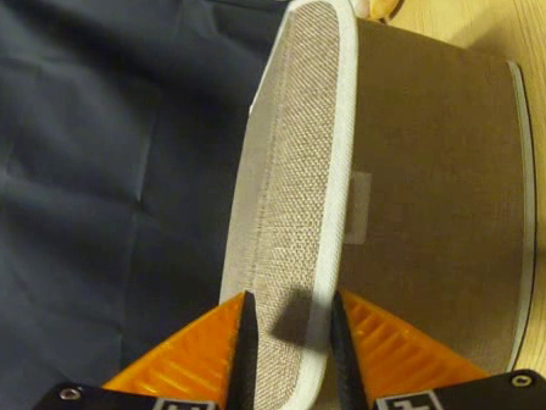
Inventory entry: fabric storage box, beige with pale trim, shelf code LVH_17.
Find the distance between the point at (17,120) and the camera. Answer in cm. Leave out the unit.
86.5
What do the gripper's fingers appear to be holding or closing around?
They appear to be closing around the pale-trimmed edge of a brown fabric item that looks like a storage box.
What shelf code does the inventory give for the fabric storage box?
The shelf code given for the fabric storage box is LVH_17.
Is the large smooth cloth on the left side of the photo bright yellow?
No, the cloth on the left is dark, a navy or blackish colour.
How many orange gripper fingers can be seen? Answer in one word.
Two
